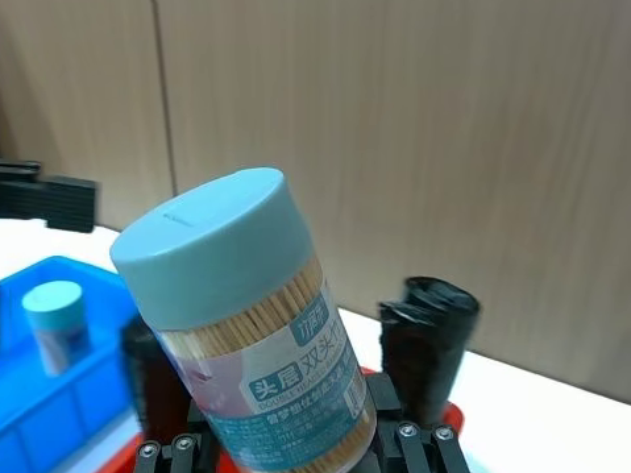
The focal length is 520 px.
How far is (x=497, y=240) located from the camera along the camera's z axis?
460mm

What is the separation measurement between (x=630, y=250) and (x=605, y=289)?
1.51 inches

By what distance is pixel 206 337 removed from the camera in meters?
0.113

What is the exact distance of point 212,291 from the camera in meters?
0.107

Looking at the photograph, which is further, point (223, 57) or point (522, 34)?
point (223, 57)

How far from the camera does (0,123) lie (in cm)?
77.6

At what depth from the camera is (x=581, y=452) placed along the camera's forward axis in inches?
16.27

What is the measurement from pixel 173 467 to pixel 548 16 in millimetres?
384

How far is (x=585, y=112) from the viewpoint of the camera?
0.388 m

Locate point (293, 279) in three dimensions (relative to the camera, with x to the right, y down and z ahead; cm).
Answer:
(-0.5, 1.0, 11.5)

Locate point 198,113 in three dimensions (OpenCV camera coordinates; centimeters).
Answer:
(-13.1, -13.7, 57.2)

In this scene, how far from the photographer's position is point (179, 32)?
544 mm

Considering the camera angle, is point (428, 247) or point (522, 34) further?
point (428, 247)

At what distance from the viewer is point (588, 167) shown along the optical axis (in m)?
0.401

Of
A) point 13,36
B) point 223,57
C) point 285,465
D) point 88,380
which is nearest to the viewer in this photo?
point 285,465

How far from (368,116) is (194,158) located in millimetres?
228

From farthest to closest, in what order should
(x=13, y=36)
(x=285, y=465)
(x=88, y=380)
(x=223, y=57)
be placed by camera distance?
(x=13, y=36)
(x=223, y=57)
(x=88, y=380)
(x=285, y=465)

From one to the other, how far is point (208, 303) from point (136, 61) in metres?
0.561

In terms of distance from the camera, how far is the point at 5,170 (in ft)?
0.561

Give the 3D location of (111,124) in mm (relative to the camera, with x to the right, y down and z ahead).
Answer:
(-264, -145, 653)

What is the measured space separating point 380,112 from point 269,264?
382 mm

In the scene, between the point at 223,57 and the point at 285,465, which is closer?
the point at 285,465

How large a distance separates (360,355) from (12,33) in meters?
0.628
